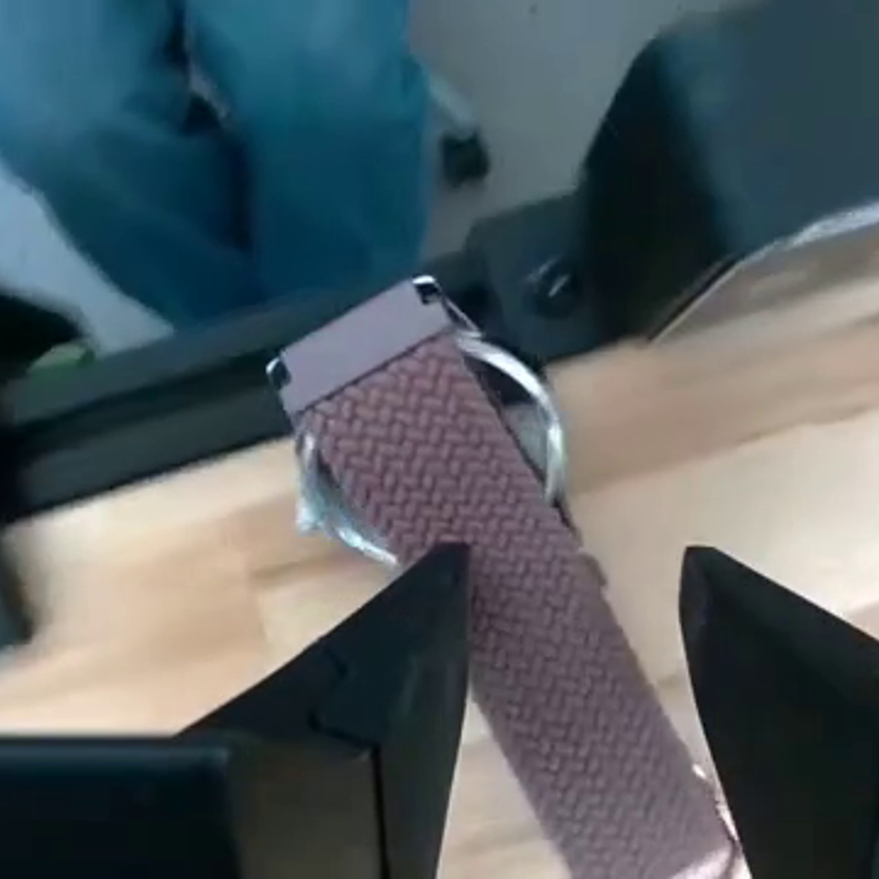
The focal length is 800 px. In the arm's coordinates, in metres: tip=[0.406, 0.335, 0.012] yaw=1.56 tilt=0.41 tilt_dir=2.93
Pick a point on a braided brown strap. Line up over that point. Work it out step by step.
Braided brown strap: at (416, 443)
Where the gripper would land: (577, 581)
Error right in the picture ≈ -0.022 m
Error up in the picture ≈ 0.019 m
Picture right, in the arm's axes = (cos(yaw), sin(yaw)) = (cos(1.56), sin(1.56)) = (0.011, 1.000)
Picture up, in the arm's axes = (-sin(yaw), cos(yaw)) = (-1.000, 0.011)
Move = error right × picture right + error up × picture up = -0.022 × (0.011, 1.000) + 0.019 × (-1.000, 0.011) = (-0.019, -0.022) m
Target = tip + move = (0.406, 0.335) + (-0.019, -0.022) = (0.387, 0.313) m
Length of the move = √((-0.019)² + (-0.022)²) = 0.029 m
Lined up to begin with (within 0.02 m)? 0.029 ≥ 0.02, so no
